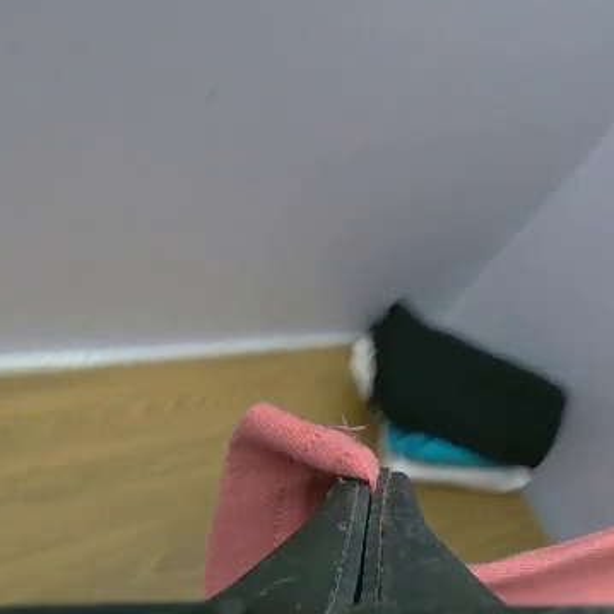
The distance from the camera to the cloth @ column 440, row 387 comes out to 831 mm.
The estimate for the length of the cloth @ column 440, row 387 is 268 mm.
